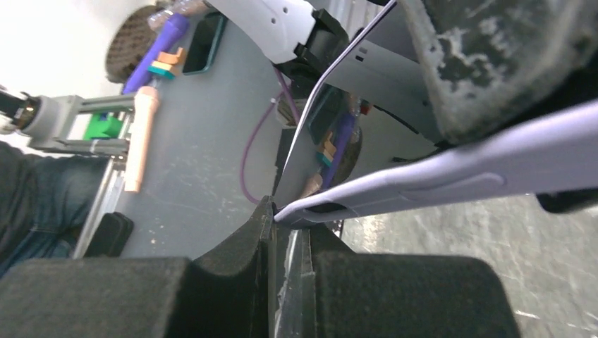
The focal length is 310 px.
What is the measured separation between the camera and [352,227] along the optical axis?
0.41m

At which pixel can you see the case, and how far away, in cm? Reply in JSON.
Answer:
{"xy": [423, 179], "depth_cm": 5.0}

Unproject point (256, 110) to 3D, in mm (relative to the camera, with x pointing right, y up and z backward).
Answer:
(-86, 103, -547)

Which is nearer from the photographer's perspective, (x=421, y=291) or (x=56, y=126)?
(x=421, y=291)

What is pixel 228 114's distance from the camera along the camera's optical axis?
578 millimetres

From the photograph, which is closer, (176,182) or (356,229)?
(356,229)

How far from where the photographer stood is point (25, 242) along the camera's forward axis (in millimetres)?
860

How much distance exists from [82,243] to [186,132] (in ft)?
1.09

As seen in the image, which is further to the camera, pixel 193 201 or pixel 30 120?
pixel 30 120

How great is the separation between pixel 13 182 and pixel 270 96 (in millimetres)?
837

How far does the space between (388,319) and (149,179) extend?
0.67 metres

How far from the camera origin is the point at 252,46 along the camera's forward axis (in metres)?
0.61

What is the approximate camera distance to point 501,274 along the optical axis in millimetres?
319

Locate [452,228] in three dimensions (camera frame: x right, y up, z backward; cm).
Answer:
(17.1, -7.1, -35.3)

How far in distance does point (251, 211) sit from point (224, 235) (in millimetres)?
61

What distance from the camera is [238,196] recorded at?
502 millimetres

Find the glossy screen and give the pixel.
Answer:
(331, 105)

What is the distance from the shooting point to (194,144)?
59.3cm

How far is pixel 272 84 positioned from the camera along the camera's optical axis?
0.55 metres
